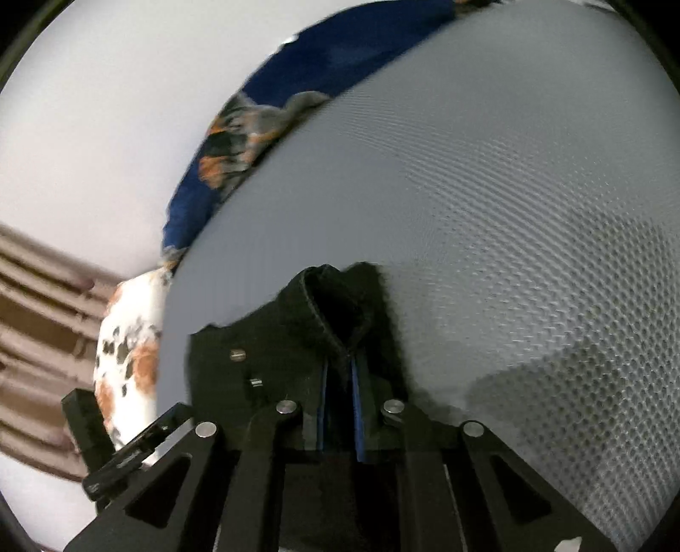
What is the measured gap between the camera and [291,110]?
0.326 metres

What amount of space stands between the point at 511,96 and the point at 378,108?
0.484 ft

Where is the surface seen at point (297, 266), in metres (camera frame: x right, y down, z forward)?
(-0.038, -0.020, 0.235)

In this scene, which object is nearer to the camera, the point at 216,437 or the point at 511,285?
the point at 216,437

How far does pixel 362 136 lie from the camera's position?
23.7cm

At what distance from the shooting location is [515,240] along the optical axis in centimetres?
11.6

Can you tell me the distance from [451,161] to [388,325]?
121mm

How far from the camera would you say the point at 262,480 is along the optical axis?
5.1 centimetres

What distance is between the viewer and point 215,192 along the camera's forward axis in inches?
18.29

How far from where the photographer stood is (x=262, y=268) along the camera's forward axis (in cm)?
27.7

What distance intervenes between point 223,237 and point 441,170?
1.223 ft

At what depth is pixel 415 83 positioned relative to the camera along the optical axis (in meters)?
0.209

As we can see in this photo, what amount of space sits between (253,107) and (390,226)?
0.328 metres

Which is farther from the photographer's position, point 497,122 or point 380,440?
point 497,122

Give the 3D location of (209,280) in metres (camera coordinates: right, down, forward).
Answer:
(-0.215, -0.013, 0.396)

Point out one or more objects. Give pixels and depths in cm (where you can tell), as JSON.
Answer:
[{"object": "bed", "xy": [510, 221], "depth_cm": 11.9}, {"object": "black fabric pants", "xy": [297, 339]}]

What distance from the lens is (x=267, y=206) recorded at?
0.327 meters

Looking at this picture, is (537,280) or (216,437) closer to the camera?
(216,437)
